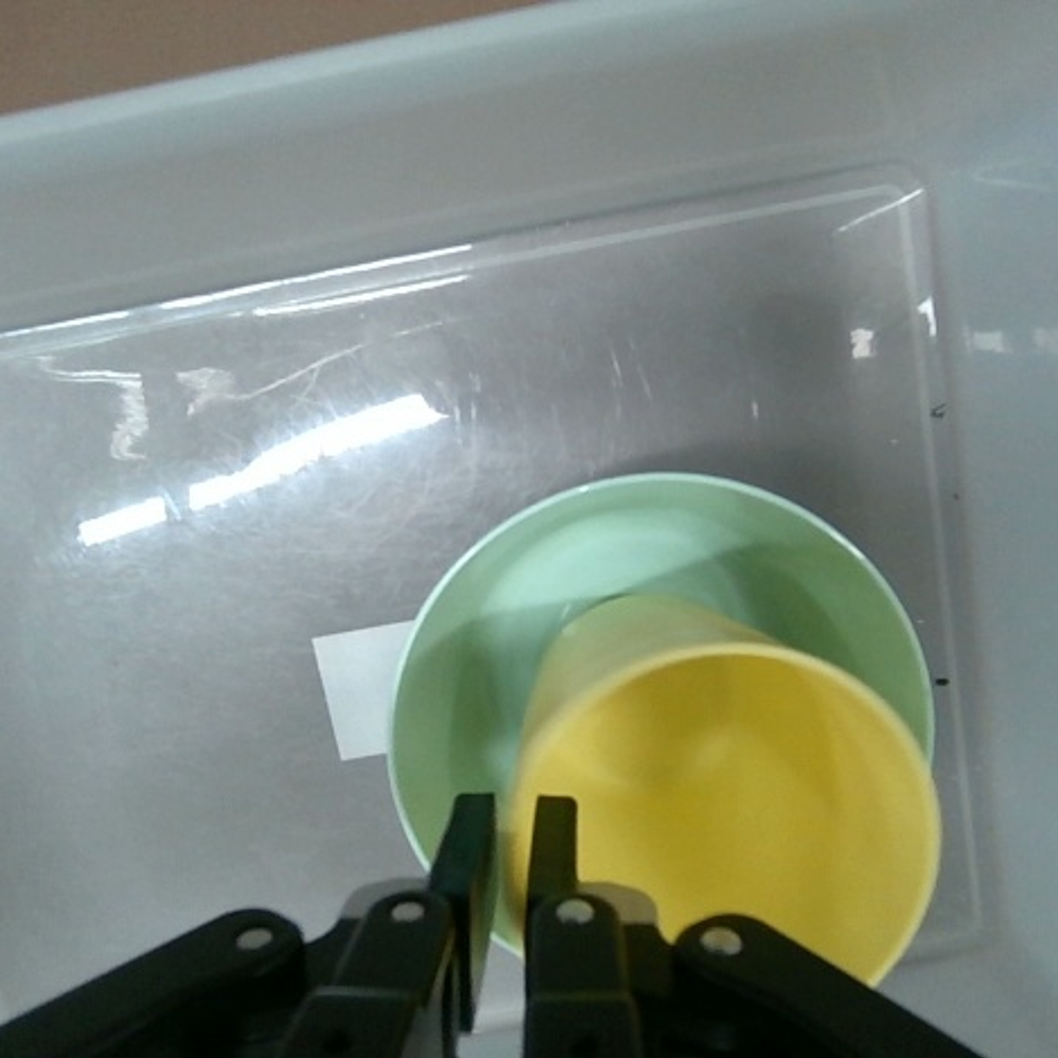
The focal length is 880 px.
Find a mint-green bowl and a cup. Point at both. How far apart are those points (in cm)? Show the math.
Mint-green bowl: at (718, 542), depth: about 22.6 cm
Cup: at (743, 779), depth: about 21.3 cm
Difference across the image: about 5.8 cm
Depth difference = 22.6 - 21.3 = 1.3 cm
Distance = sqrt(difference across the image^2 + depth difference^2) = sqrt(5.8^2 + 1.3^2) = 5.9 cm
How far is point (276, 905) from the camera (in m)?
0.251
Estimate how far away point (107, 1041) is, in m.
0.092
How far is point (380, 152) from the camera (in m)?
0.144
